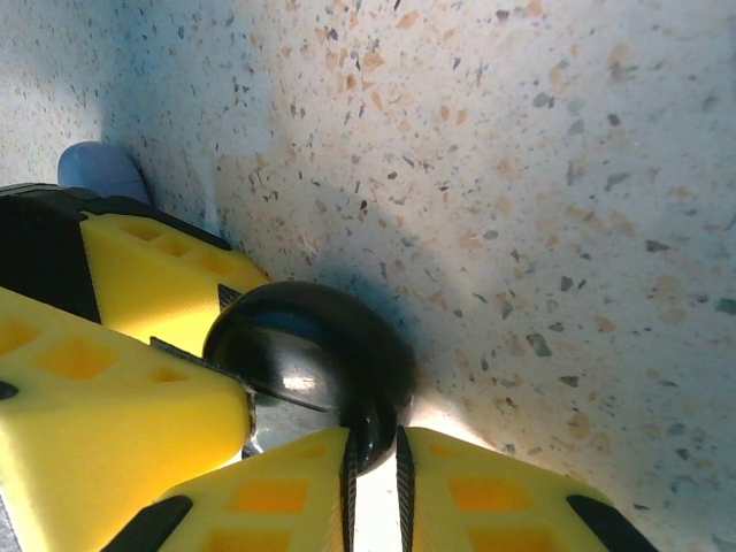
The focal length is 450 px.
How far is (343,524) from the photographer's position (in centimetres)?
7.7

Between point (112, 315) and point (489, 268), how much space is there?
102 mm

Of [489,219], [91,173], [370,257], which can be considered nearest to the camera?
[489,219]

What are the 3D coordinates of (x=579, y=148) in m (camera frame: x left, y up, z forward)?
(-0.030, 0.019, 0.065)

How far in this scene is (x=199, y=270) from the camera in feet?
0.380

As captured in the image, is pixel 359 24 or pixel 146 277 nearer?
pixel 359 24

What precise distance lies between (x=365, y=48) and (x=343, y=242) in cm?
4.1

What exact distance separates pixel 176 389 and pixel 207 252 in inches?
2.25

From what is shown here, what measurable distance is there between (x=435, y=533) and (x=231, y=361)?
0.197ft

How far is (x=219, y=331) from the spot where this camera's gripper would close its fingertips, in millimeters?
42

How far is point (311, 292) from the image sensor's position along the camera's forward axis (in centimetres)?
9.5

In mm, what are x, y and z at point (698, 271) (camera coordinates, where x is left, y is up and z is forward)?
(-44, 1, 59)

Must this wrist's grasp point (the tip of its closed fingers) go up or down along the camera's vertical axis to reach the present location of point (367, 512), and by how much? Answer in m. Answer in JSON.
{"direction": "down", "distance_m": 0.035}

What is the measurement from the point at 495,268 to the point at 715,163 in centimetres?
3.5

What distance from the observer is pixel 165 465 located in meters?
0.077

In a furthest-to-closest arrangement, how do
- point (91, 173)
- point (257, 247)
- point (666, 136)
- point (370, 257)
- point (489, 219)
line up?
point (91, 173) > point (257, 247) > point (370, 257) > point (489, 219) > point (666, 136)

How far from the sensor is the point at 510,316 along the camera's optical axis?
0.081 m

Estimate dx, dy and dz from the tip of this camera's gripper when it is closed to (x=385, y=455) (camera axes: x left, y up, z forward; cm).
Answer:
(-0.2, -0.3, 0.3)

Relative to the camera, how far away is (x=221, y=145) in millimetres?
126

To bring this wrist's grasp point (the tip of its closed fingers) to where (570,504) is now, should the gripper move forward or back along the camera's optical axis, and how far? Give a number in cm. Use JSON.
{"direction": "back", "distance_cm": 3.3}

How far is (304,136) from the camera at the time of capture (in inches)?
4.03

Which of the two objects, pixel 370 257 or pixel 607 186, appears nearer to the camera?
pixel 607 186

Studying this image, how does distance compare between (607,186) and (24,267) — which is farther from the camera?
(24,267)

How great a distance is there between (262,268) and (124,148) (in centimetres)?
8.9

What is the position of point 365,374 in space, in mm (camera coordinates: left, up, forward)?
(1, -18, 88)

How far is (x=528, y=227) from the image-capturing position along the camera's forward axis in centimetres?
7.3

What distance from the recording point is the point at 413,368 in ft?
0.326
